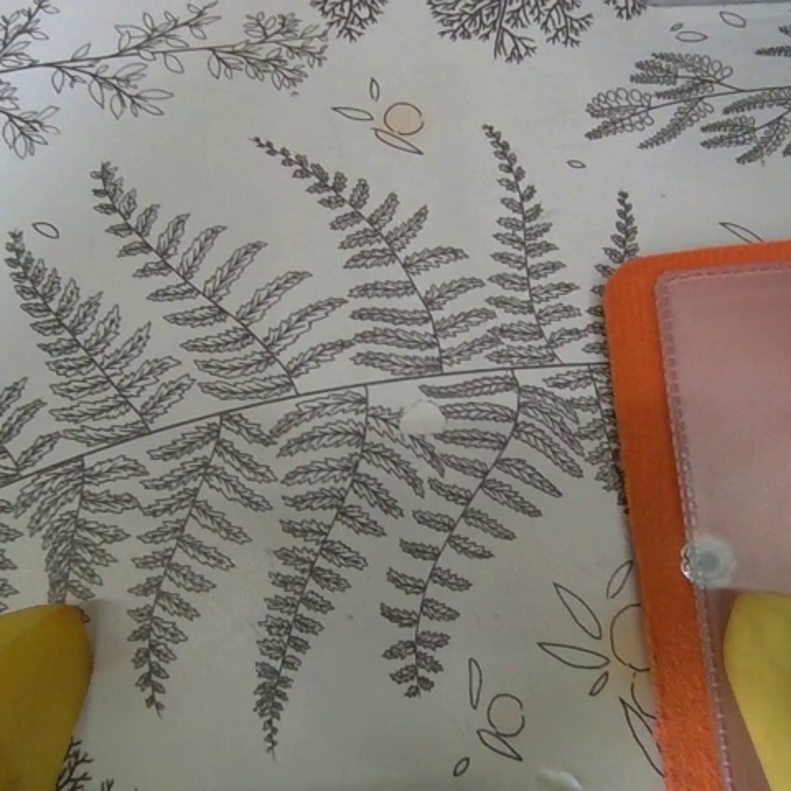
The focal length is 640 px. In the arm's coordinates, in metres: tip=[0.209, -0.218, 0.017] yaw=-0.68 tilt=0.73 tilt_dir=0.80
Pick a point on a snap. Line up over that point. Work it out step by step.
Snap: at (709, 562)
Spot straight below the gripper: (402, 628)
Offset right in the picture ≈ 0.048 m
Offset up in the picture ≈ 0.009 m
Picture right, in the arm's axes = (cos(yaw), sin(yaw)) = (cos(-0.68), sin(-0.68)) = (0.778, -0.629)
Picture up, in the arm's axes = (-sin(yaw), cos(yaw)) = (0.629, 0.778)
Move = offset right * picture right + offset up * picture up = 0.048 * (0.778, -0.629) + 0.009 * (0.629, 0.778) = (0.043, -0.023) m
Target = tip + move = (0.209, -0.218) + (0.043, -0.023) = (0.252, -0.241) m
Length of the move = sqrt(0.043^2 + (-0.023)^2) = 0.049 m
Lined up already (within 0.02 m)? 0.049 >= 0.02, so no
